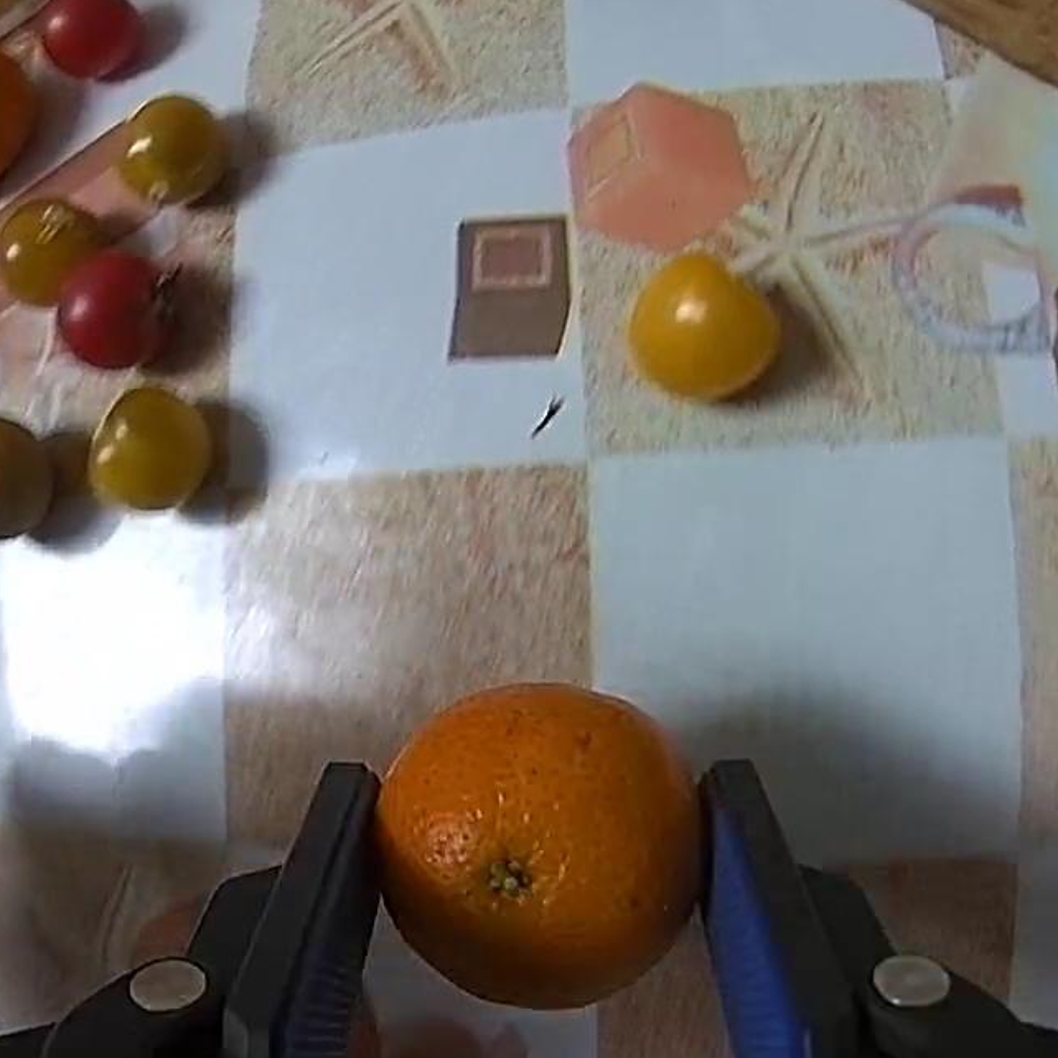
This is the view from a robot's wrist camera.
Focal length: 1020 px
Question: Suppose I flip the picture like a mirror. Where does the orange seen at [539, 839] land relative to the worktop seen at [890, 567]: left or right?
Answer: right

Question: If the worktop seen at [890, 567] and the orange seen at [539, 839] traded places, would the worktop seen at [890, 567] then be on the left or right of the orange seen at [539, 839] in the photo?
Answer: left

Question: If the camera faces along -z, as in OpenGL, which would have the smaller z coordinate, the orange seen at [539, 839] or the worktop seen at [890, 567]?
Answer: the worktop

